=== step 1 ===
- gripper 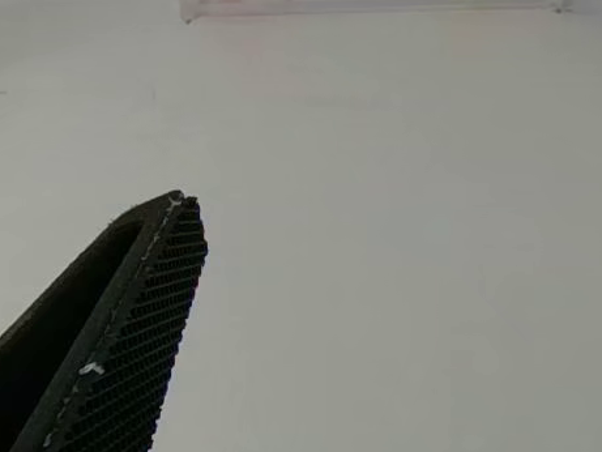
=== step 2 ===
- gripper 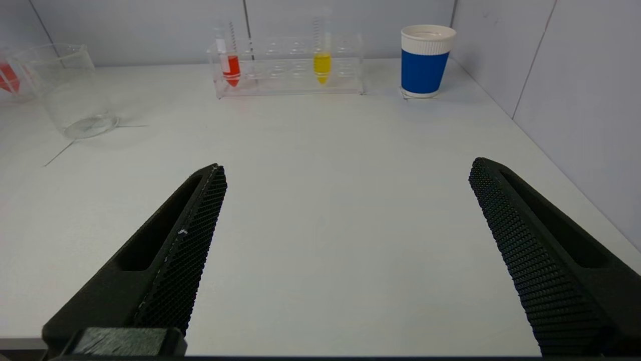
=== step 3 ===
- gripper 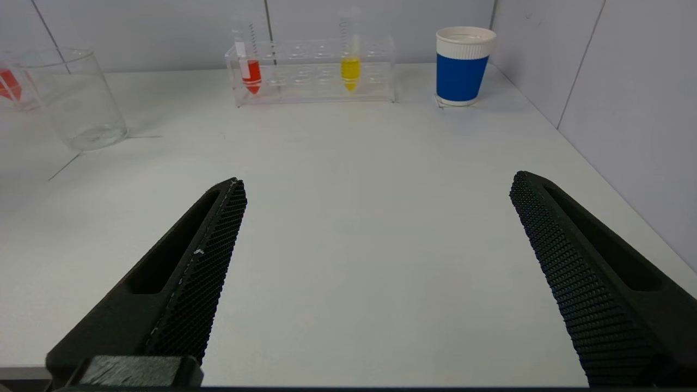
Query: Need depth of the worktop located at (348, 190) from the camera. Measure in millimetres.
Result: Roughly 355 millimeters from the viewpoint.
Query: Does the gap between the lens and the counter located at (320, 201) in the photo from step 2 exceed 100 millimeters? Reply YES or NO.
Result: YES
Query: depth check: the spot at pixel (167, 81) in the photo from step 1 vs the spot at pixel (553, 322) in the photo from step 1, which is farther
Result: The spot at pixel (167, 81) in the photo from step 1 is farther.
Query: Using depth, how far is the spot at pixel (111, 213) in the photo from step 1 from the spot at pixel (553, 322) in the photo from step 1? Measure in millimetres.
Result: That's roughly 197 millimeters.
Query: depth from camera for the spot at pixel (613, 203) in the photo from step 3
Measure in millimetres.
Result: Depth: 328 millimeters.
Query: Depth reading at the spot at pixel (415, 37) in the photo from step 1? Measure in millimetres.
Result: 498 millimeters from the camera.
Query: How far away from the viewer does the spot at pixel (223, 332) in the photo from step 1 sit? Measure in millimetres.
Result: 318 millimeters from the camera.
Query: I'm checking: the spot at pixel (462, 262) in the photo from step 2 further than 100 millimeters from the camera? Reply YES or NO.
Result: YES
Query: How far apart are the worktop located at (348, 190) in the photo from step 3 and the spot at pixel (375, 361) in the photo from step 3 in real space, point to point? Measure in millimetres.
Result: Just about 177 millimeters.
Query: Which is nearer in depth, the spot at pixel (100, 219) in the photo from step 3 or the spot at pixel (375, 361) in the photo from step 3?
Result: Closer: the spot at pixel (375, 361) in the photo from step 3
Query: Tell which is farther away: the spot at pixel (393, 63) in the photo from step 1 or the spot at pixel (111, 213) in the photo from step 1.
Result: The spot at pixel (393, 63) in the photo from step 1 lies farther out.
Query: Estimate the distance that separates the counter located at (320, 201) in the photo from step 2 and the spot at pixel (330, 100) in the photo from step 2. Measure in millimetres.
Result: 237 millimeters or so.
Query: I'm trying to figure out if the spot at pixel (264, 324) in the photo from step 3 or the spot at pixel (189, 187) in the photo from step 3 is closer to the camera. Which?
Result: It looks like the spot at pixel (264, 324) in the photo from step 3 is nearer.
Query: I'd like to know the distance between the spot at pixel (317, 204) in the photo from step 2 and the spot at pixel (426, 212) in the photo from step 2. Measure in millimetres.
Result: My estimate is 104 millimeters.
